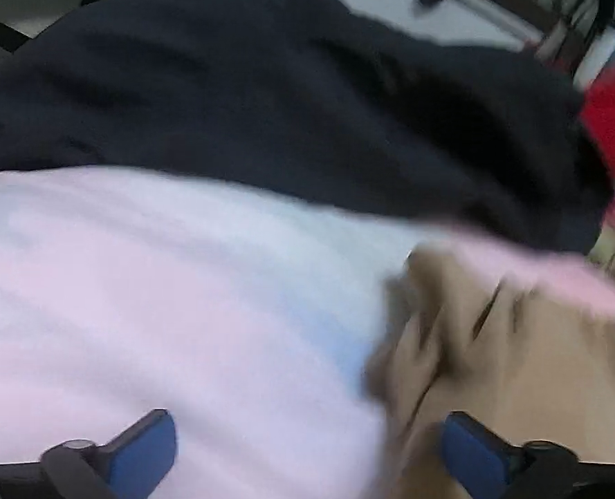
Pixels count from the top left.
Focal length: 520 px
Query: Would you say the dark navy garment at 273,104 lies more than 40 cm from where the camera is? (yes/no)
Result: no
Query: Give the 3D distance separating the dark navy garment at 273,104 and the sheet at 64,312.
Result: about 17.0 cm
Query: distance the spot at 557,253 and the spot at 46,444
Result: about 40.7 cm
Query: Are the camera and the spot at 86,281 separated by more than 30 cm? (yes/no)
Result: no
